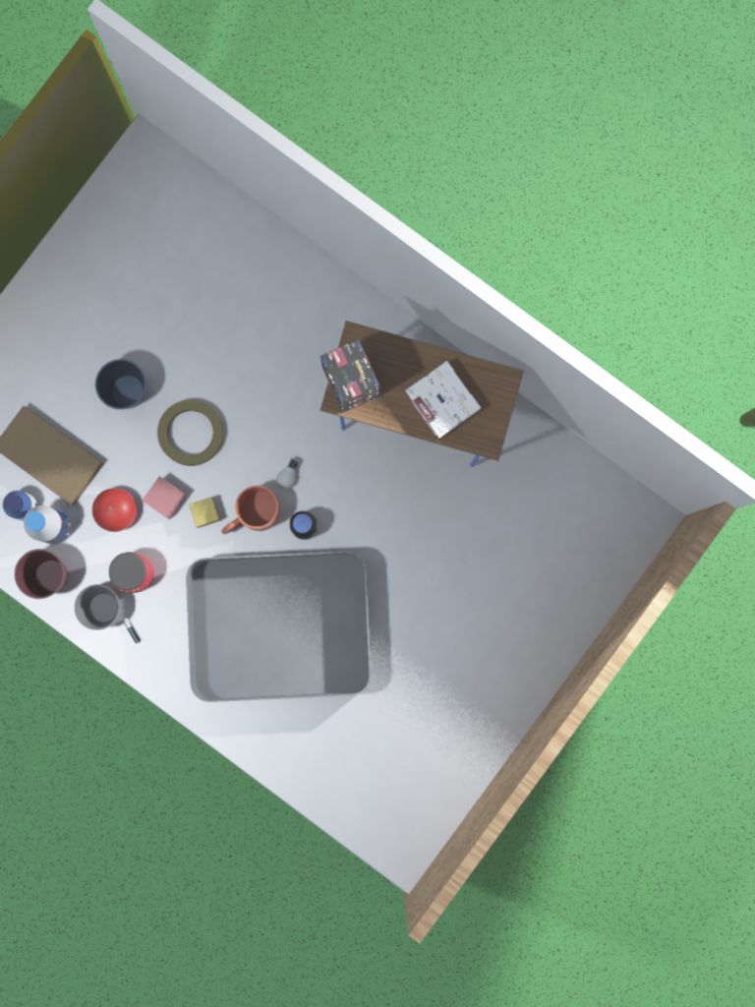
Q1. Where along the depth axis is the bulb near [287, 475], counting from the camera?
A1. approx. 2.99 m

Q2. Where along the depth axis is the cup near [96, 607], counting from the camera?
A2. approx. 3.00 m

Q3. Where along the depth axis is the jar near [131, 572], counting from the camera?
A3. approx. 2.91 m

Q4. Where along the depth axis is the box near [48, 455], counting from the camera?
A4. approx. 2.98 m

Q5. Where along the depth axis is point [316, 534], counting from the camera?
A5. approx. 3.01 m

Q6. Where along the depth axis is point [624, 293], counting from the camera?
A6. approx. 3.68 m

